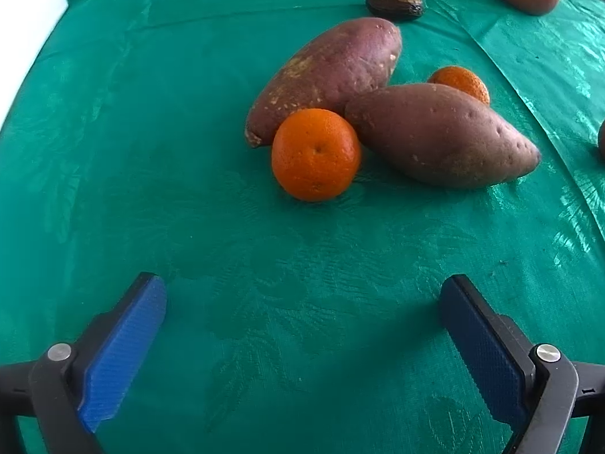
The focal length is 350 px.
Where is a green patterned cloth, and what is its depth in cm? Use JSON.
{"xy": [303, 399], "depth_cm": 9.3}
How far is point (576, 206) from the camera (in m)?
0.13
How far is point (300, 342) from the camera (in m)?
0.10
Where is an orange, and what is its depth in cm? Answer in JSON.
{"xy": [315, 156], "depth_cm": 11.9}
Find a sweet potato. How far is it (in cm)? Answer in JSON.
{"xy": [354, 58], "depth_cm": 13.9}
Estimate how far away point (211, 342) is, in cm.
10.4
